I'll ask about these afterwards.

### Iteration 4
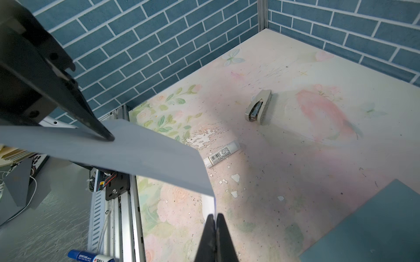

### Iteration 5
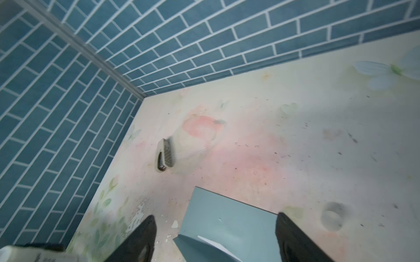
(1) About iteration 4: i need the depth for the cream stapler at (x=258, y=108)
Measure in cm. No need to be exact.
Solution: Maybe 41 cm.
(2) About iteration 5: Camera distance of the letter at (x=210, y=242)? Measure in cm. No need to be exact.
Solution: Roughly 31 cm.
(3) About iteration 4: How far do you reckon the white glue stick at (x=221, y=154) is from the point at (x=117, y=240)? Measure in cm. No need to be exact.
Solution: About 31 cm, straight-line.
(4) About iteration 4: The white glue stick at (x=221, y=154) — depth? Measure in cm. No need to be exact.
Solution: Somewhere near 37 cm.
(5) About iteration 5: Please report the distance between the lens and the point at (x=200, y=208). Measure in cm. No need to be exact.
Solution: It's roughly 35 cm from the lens.
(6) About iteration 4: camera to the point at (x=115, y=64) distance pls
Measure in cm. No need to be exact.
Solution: Roughly 56 cm from the viewpoint.
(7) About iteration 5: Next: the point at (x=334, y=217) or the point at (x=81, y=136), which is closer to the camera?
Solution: The point at (x=334, y=217), it seems.
